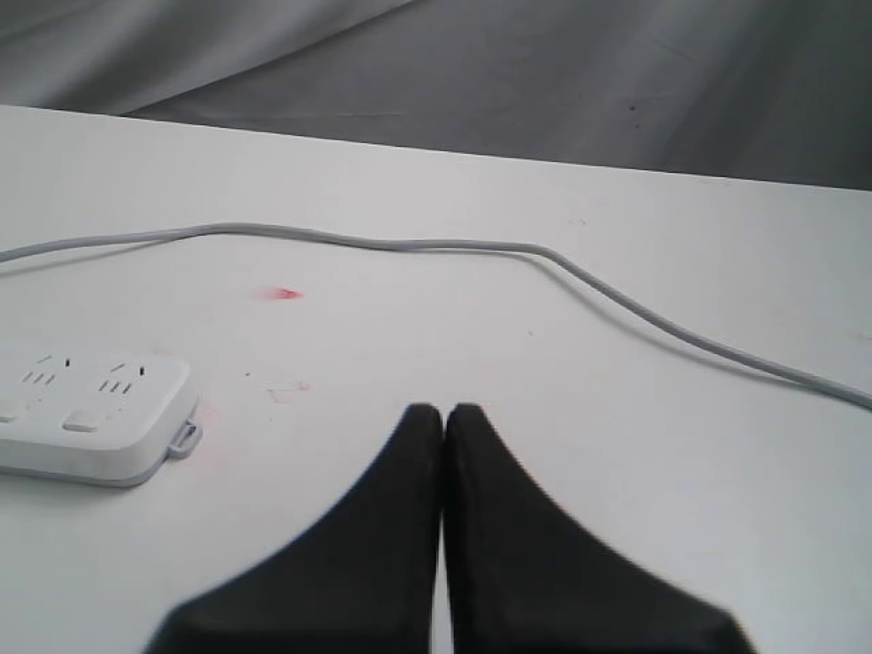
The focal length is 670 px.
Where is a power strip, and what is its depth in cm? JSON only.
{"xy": [98, 416], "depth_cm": 33.1}
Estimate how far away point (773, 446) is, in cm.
37.1
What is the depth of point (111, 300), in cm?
46.9
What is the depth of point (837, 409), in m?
0.398
